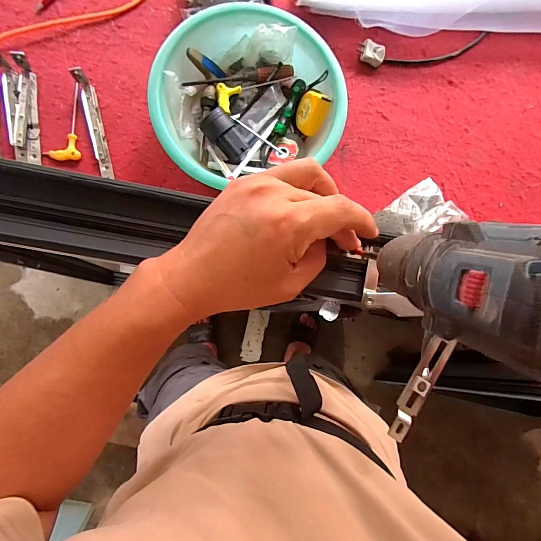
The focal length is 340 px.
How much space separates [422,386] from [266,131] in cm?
51.2

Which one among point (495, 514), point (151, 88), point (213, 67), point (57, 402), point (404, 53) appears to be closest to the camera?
point (57, 402)

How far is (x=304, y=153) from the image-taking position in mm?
628

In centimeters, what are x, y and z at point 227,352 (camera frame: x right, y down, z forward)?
(-18.2, 34.8, 143.1)

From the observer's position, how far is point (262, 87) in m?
0.625

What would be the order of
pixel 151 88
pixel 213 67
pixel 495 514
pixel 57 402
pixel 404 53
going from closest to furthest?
1. pixel 57 402
2. pixel 151 88
3. pixel 213 67
4. pixel 404 53
5. pixel 495 514

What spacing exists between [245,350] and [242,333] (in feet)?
0.237

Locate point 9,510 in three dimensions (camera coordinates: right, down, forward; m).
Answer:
(-0.180, 0.166, 0.234)

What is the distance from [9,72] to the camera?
0.610m

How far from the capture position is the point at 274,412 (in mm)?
368

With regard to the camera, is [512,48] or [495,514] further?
[495,514]

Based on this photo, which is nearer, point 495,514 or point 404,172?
point 404,172

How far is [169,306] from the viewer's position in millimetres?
243

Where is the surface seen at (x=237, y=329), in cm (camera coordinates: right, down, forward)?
(-13.9, 25.0, 144.6)

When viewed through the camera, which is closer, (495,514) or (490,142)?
(490,142)

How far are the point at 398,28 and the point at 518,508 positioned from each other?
6.439 ft

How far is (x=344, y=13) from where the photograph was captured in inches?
25.51

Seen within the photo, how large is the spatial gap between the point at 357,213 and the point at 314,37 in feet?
1.610

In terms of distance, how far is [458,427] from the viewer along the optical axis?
1.531 meters

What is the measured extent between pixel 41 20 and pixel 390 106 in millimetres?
695

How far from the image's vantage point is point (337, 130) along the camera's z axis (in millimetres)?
568

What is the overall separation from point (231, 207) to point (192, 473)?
0.227 metres

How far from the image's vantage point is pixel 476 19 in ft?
2.151
